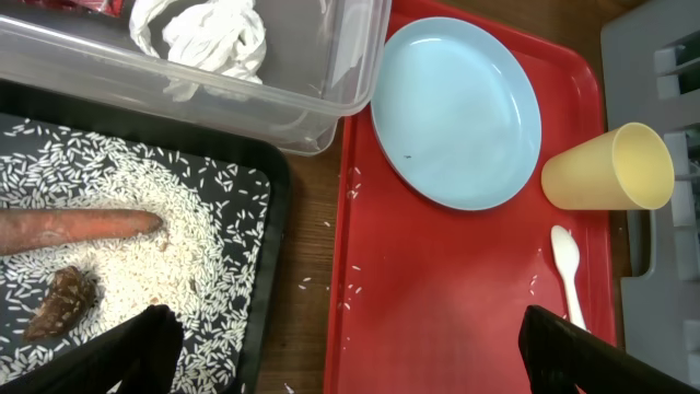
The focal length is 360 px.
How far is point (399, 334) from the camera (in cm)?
29.4
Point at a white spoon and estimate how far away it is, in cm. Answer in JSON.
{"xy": [567, 256], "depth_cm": 35.6}
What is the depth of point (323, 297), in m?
0.28
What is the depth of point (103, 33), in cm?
25.2
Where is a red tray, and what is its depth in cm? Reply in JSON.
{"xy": [423, 333], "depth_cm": 30.1}
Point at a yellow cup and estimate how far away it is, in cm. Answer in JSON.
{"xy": [610, 175], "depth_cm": 28.5}
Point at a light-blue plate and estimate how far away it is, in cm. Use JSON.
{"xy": [455, 109], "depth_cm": 34.3}
